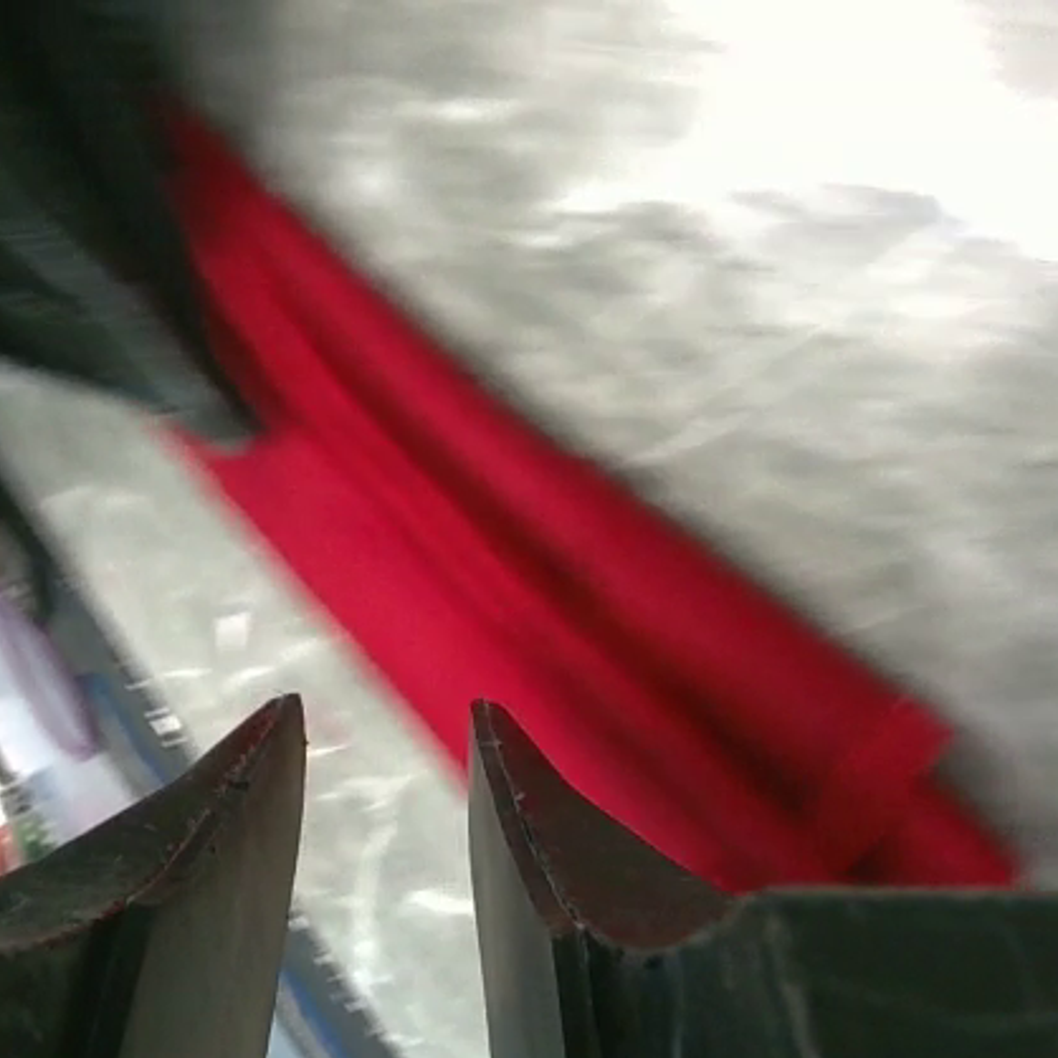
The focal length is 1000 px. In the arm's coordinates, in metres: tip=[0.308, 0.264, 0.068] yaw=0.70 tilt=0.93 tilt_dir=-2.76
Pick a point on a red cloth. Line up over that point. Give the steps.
Red cloth: pixel (489, 570)
Where the gripper would land: (570, 628)
Gap right in the image: about -0.018 m
Gap up in the image: about 0.003 m
Image right, in the arm's axes = (cos(yaw), sin(yaw)) = (cos(0.70), sin(0.70)) = (0.765, 0.644)
Image up, in the arm's axes = (-sin(yaw), cos(yaw)) = (-0.644, 0.765)
Move = gap right * image right + gap up * image up = -0.018 * (0.765, 0.644) + 0.003 * (-0.644, 0.765) = (-0.016, -0.009) m
Target = tip + move = (0.308, 0.264) + (-0.016, -0.009) = (0.292, 0.255) m
Distance to move = sqrt((-0.016)^2 + (-0.009)^2) = 0.018 m
Lined up before moving (within 0.02 m)? 0.018 < 0.02, so yes
